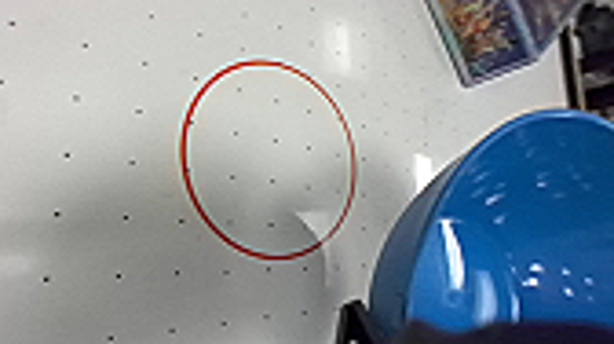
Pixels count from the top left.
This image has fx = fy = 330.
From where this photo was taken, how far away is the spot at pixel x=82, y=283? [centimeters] 13.9 cm
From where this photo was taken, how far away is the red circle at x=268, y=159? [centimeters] 20.0 cm
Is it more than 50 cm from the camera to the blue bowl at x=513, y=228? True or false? false
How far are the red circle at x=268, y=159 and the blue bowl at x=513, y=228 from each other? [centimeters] 14.4 cm
